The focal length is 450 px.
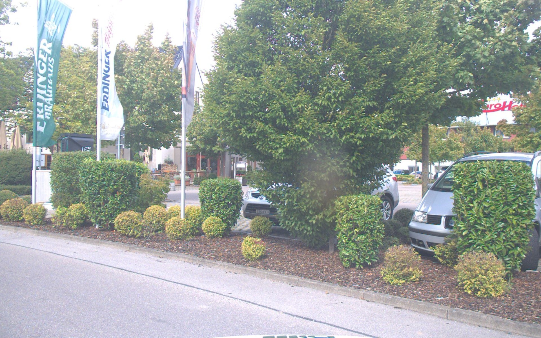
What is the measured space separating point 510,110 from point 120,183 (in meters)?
17.9

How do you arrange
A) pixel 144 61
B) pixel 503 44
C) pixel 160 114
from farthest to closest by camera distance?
pixel 144 61 > pixel 160 114 > pixel 503 44

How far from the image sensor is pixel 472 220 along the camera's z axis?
5.70 metres

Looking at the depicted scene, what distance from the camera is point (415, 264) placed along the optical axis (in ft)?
18.8

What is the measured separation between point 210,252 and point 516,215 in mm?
4768

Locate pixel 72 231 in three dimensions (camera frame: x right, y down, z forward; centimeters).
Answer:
(-468, 143, 1053)

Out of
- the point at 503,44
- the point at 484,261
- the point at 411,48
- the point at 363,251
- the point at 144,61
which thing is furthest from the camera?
the point at 144,61

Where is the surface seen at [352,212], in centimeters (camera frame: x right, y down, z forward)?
(104, 59, 611)

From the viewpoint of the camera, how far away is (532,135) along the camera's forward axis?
18.7m

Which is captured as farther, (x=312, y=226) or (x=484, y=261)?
(x=312, y=226)

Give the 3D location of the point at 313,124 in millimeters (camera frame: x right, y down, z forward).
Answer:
(504, -527, 5980)

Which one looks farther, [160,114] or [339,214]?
[160,114]

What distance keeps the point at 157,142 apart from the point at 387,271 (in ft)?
50.8

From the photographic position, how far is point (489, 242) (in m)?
5.53

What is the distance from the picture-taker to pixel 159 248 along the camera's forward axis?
8.40m

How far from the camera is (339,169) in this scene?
637 centimetres

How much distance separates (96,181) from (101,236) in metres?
1.12

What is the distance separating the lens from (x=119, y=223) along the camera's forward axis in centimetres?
933

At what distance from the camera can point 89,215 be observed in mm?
11578

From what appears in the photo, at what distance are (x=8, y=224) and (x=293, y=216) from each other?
8.54 m

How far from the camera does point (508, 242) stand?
6022 millimetres

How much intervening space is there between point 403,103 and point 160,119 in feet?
42.3

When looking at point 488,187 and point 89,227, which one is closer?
point 488,187
